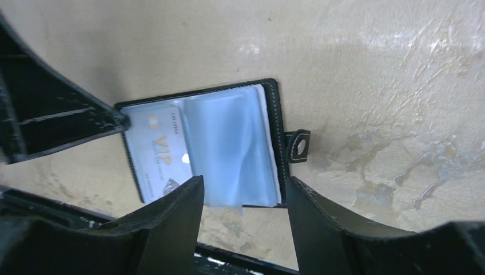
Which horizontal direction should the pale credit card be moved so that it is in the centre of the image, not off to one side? right
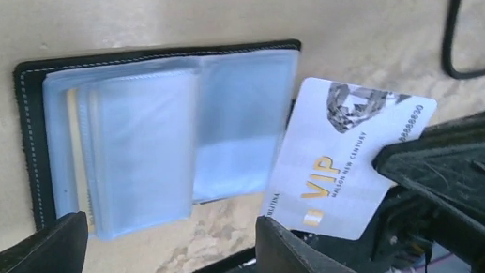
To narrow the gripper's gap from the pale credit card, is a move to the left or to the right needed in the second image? right
